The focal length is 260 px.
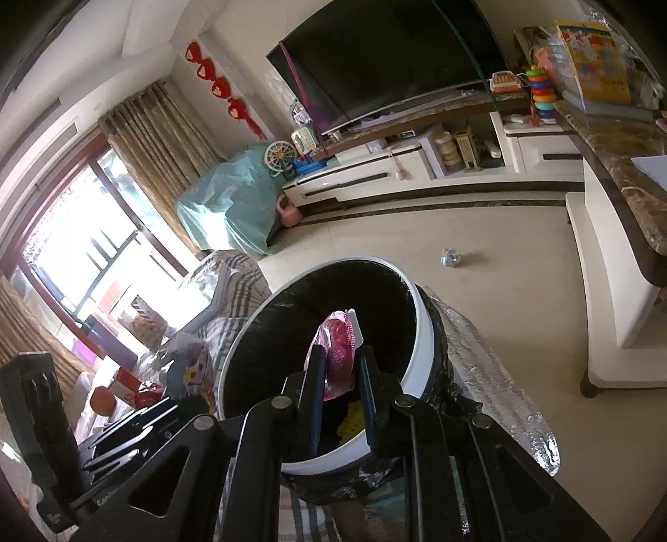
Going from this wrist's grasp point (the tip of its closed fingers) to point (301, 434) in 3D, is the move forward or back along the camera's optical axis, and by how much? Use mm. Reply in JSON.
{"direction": "back", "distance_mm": 63}

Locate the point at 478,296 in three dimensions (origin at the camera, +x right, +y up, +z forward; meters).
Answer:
(0.433, -0.031, 0.713)

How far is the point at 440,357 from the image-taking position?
163 mm

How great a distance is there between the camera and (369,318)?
0.265m

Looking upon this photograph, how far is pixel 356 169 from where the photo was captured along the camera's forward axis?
1.342m

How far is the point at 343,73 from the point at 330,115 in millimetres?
313

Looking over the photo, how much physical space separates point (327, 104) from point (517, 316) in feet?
4.824

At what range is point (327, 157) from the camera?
59.49 inches

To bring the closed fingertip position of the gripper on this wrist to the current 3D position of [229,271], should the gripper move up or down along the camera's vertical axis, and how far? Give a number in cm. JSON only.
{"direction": "up", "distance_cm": 6.9}

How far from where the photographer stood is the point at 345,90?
113.7 cm

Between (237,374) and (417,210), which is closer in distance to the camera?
(237,374)

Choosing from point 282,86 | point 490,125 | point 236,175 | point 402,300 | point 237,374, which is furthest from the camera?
point 236,175

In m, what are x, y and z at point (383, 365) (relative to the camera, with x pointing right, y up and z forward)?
(0.045, -0.080, 0.251)

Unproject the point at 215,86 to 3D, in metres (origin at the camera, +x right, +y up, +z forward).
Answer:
(-1.033, 1.666, 1.470)

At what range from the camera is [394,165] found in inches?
46.52

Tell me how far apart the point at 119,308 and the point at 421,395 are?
26.19 inches

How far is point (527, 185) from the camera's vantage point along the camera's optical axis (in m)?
0.847

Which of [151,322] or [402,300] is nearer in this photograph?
[402,300]

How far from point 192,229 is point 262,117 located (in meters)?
1.230

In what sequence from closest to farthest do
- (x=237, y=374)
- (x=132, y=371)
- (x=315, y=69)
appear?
(x=237, y=374) < (x=132, y=371) < (x=315, y=69)

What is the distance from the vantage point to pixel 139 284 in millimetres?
3103

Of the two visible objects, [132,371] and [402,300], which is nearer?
[402,300]

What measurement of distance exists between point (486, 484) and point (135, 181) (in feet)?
9.565

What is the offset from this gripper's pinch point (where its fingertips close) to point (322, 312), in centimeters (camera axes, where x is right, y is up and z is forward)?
(-2.0, 0.7, 15.8)

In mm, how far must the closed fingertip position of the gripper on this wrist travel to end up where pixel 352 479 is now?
80

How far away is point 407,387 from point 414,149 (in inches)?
47.76

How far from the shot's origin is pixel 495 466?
4.4 cm
